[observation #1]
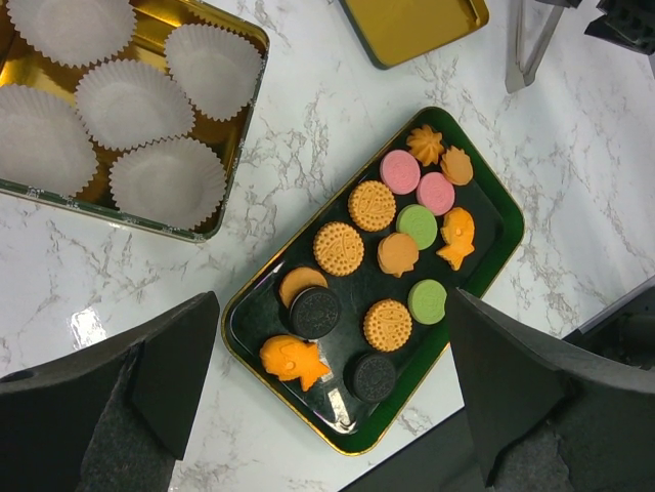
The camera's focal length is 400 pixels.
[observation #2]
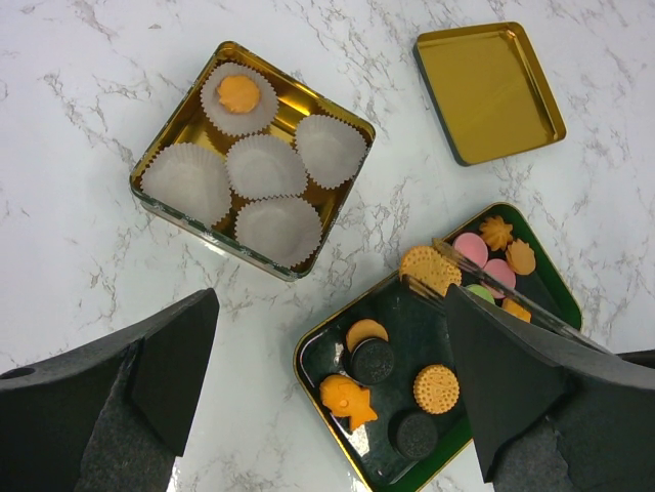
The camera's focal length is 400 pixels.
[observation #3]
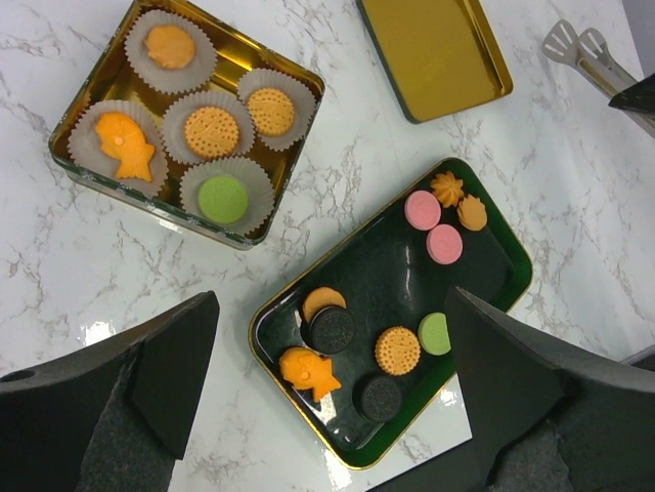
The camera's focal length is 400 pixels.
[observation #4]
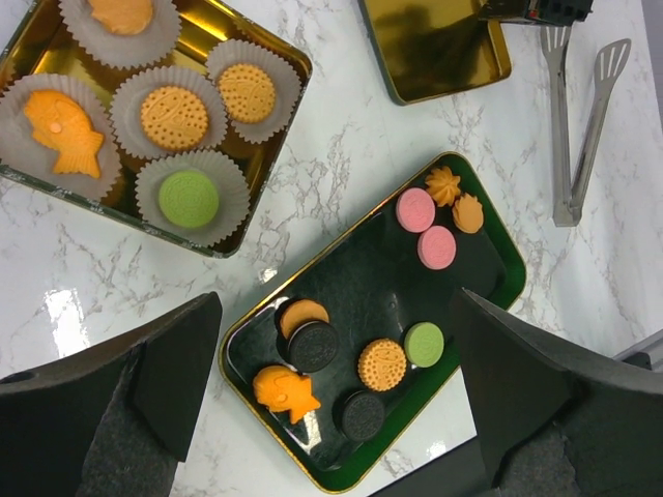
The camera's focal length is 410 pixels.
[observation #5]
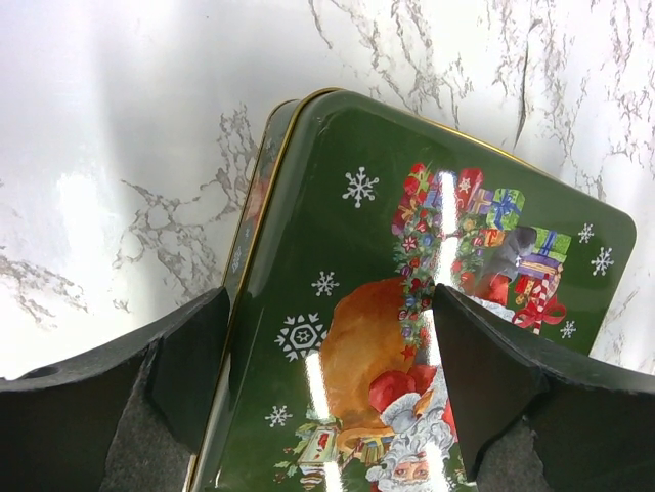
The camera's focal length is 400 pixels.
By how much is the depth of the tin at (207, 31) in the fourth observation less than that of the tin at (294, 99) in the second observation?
9.1 cm

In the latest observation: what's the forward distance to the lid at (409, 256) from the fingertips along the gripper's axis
0.8 cm

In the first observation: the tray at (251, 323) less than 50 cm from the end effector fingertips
yes

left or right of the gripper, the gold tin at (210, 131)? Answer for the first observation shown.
left

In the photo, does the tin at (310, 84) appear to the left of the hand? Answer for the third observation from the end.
yes

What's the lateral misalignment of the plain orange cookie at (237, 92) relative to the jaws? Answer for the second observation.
9.1 cm left

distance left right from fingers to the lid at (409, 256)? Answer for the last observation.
2.9 cm right

